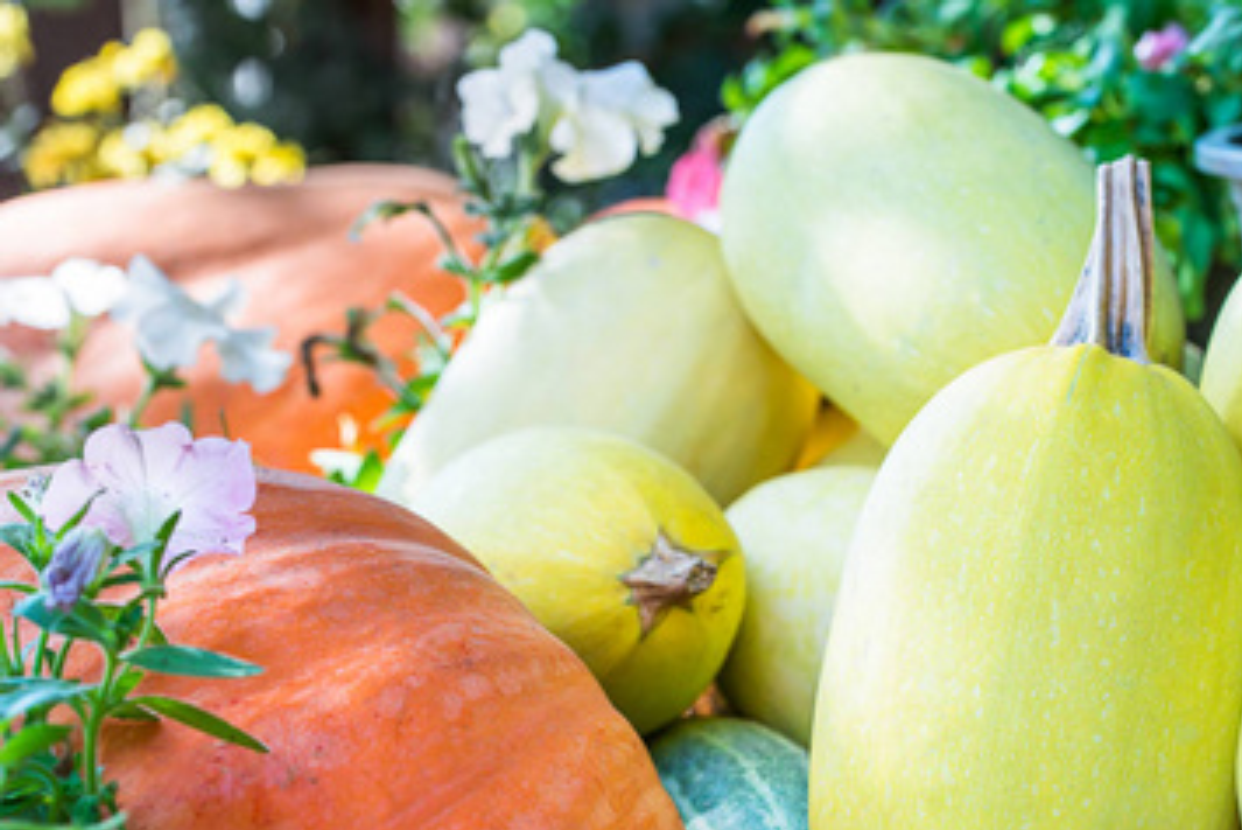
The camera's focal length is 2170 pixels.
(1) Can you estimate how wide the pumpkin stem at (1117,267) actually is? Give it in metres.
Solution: 0.026
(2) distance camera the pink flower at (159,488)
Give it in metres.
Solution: 0.662
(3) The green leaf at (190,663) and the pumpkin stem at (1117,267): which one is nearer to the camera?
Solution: green leaf
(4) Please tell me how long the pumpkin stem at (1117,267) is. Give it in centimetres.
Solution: 7.1
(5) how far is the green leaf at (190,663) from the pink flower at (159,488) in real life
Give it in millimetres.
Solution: 72
